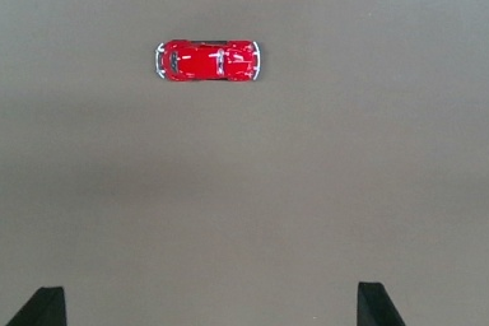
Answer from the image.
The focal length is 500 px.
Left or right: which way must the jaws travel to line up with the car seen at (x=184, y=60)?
left
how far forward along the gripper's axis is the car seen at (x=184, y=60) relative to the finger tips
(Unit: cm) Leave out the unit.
37.7
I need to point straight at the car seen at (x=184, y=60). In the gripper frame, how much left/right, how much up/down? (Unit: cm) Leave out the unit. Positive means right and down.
-5.7, -8.0
